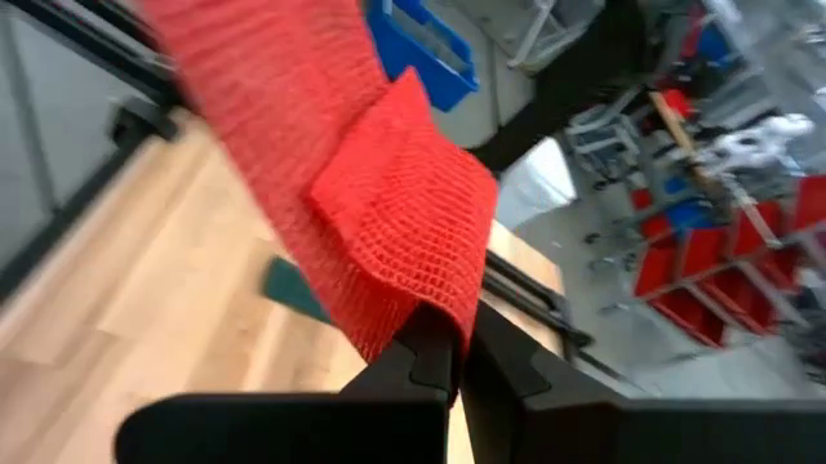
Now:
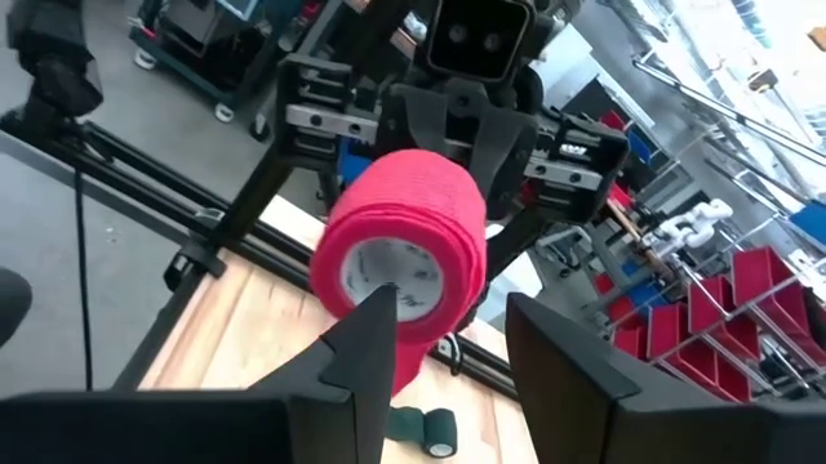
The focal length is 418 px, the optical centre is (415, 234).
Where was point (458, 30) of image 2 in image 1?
moved
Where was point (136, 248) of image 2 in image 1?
hidden
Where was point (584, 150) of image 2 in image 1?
out of view
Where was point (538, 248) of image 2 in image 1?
[577, 156]
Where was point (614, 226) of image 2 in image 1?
[666, 138]
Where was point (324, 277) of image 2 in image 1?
moved
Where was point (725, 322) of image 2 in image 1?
[770, 251]
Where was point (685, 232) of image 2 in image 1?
[749, 150]
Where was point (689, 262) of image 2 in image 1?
[744, 183]
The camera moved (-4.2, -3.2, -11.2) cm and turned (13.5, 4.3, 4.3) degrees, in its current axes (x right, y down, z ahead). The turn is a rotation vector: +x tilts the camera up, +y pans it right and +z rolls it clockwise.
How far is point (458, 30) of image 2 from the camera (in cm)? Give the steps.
Same point in image 1: it moved, so can't triangulate
Estimated depth ≈ 20.3 cm
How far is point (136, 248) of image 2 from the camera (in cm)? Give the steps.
Same point in image 1: hidden, so can't triangulate
Estimated depth ≈ 144.2 cm
